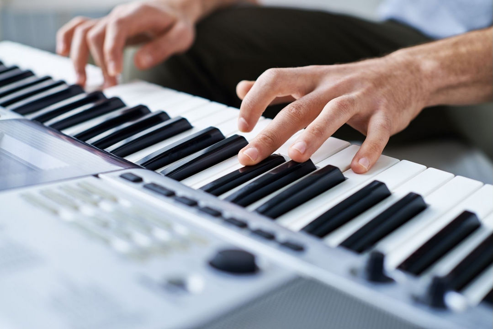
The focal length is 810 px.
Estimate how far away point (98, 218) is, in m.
0.558
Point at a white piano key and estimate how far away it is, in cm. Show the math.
Pixel: (399, 193)
Edges: (326, 242), (443, 171)
Size in pixels = sqrt((443 - 326)^2 + (242 - 171)^2) = 137 px
Real size ≈ 10.8 cm
Depth = focal length * real size / size in pixels = 810 * 10.8 / 137 = 63.9 cm
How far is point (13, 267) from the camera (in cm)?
50.5
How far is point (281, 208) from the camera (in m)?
0.611
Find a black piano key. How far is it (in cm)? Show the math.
Pixel: (272, 182)
Edges: (227, 200), (312, 162)
Size in pixels = sqrt((312 - 227)^2 + (200 - 162)^2) = 93 px
Real size ≈ 7.4 cm
Depth = focal length * real size / size in pixels = 810 * 7.4 / 93 = 64.5 cm
